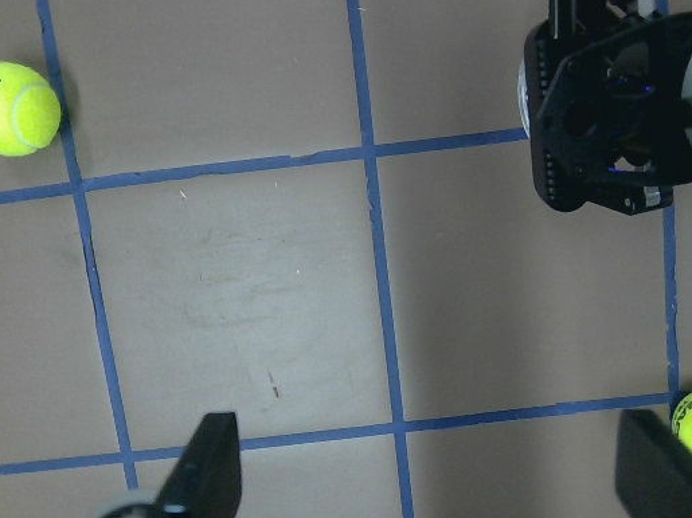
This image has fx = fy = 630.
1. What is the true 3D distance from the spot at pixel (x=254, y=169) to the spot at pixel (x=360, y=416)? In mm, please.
229 millimeters.
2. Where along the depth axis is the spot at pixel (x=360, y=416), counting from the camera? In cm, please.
54.5 centimeters.
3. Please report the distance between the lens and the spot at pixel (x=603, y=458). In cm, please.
54.0 centimeters.
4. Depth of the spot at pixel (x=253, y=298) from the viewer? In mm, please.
533 millimeters.
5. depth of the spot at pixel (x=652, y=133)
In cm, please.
27.1 centimeters.
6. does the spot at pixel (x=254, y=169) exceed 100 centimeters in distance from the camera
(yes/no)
No.
